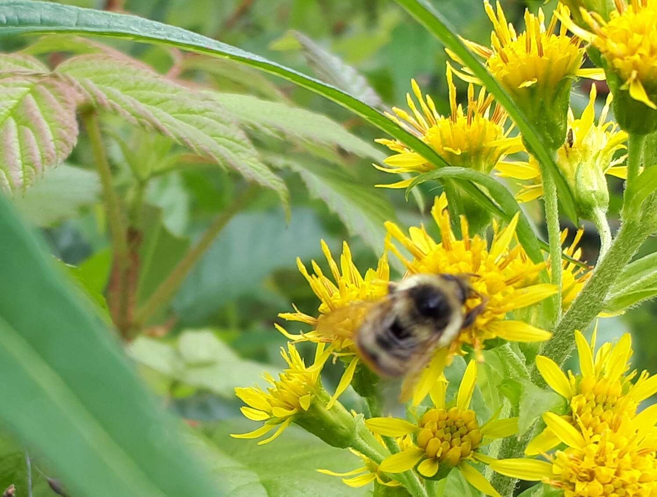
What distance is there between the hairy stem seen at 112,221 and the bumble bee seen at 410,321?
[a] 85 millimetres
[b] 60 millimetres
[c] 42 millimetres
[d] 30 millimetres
[b] 60 millimetres
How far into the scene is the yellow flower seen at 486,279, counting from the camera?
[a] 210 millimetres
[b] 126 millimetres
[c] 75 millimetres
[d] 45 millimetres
[b] 126 millimetres
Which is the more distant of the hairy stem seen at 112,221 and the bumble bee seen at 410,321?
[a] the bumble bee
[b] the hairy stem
[b] the hairy stem
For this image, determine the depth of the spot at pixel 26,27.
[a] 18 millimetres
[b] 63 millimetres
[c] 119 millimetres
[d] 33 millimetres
[c] 119 millimetres
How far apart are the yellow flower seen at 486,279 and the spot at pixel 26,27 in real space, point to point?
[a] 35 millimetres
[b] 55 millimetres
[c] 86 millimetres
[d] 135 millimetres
[b] 55 millimetres
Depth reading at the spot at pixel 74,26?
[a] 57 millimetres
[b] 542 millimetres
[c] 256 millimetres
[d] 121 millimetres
[d] 121 millimetres
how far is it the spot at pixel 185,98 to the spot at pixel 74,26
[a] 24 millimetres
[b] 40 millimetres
[a] 24 millimetres
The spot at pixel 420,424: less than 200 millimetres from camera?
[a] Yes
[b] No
[a] Yes
